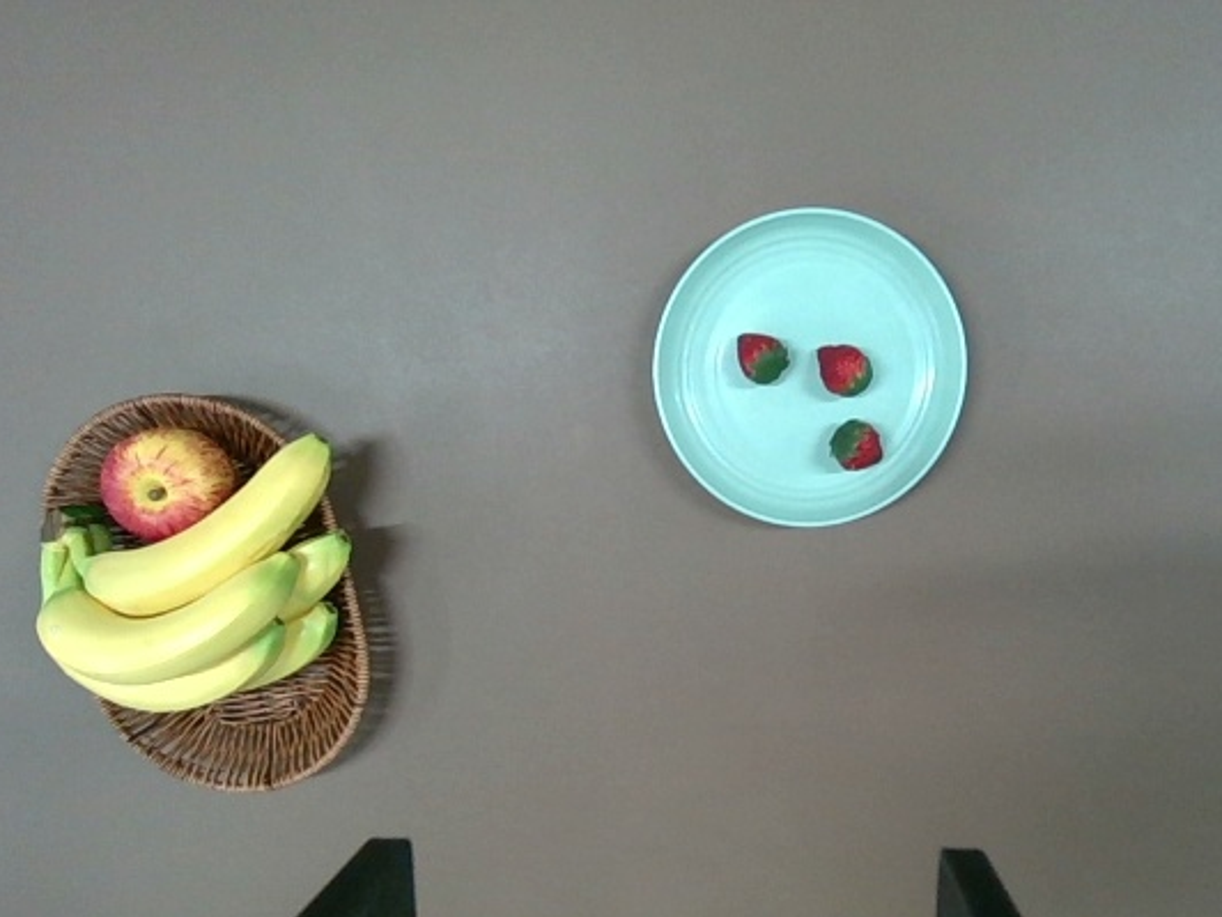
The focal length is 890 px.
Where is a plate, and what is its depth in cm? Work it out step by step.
Pixel: (809, 276)
Endpoints: (810, 207), (810, 525)
Size in pixels = 525 - 207 = 318 px
Real size ~ 19.9 cm
Depth = focal length * real size / size in pixels = 890 * 19.9 / 318 = 55.7 cm
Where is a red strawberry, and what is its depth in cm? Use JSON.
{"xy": [846, 368], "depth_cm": 55.8}
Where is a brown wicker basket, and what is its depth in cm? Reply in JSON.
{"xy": [269, 736], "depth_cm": 63.8}
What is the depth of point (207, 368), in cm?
59.9
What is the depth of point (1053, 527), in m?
0.61
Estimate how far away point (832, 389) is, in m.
0.57
